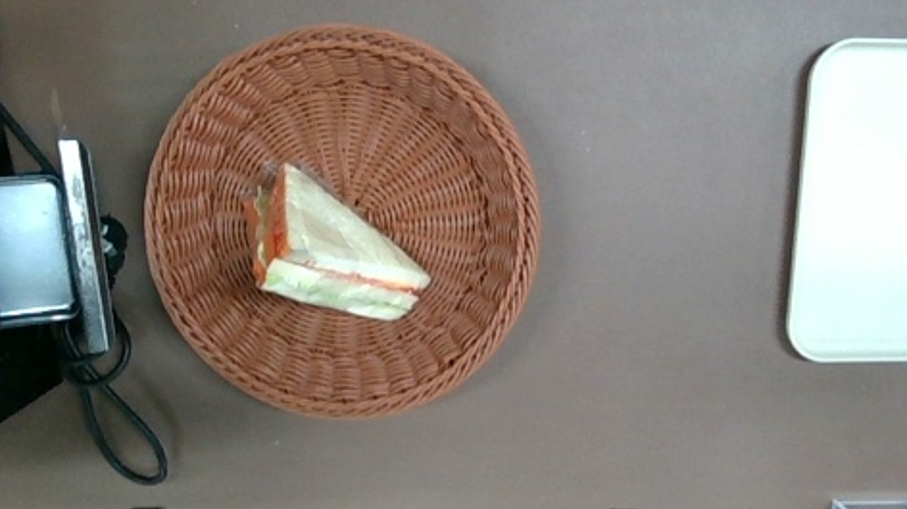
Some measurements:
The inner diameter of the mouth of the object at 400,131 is 27.3 cm.
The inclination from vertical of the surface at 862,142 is 90°.
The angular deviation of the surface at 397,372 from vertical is 37°.
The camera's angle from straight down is 9°.
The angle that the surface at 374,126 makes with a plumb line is 87°.
